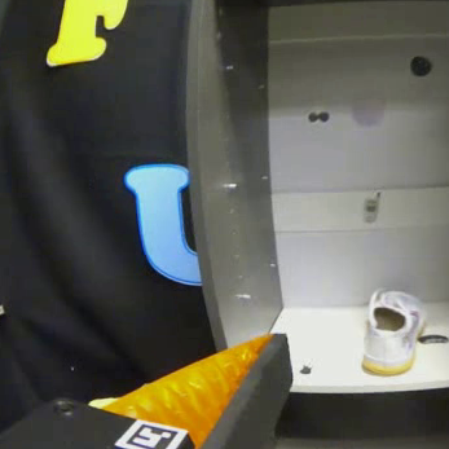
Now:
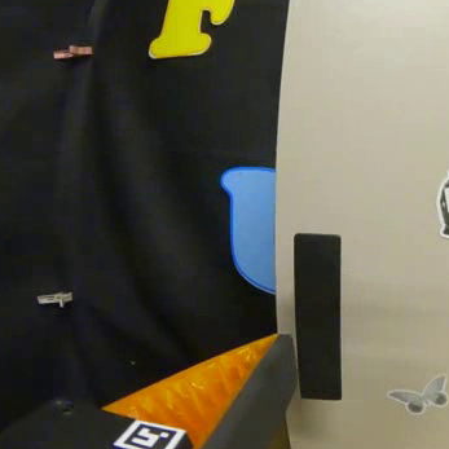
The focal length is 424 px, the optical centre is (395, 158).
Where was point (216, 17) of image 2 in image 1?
[110, 21]
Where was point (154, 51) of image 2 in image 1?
[52, 58]
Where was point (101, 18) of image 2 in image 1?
out of view
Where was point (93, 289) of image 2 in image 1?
[21, 300]
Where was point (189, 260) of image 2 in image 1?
[105, 263]
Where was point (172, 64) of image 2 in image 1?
[70, 70]
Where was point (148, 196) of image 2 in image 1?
[58, 203]
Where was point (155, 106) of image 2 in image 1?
[57, 113]
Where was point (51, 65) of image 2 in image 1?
out of view
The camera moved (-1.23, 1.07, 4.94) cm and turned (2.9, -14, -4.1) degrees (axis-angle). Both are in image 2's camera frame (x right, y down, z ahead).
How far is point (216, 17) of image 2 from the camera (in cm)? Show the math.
Same point in image 1: (110, 21)
Lens distortion: too large to triangulate
Depth ≈ 79.9 cm
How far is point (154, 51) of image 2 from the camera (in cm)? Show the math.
Same point in image 1: (52, 58)
Lens distortion: too large to triangulate
Depth ≈ 80.6 cm
